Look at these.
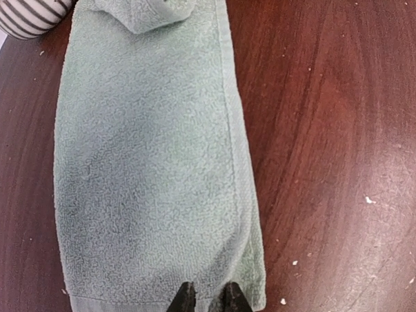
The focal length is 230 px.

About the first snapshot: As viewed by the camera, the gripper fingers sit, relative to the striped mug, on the right.
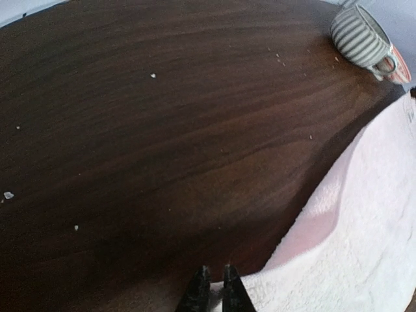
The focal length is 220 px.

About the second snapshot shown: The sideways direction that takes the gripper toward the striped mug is right.
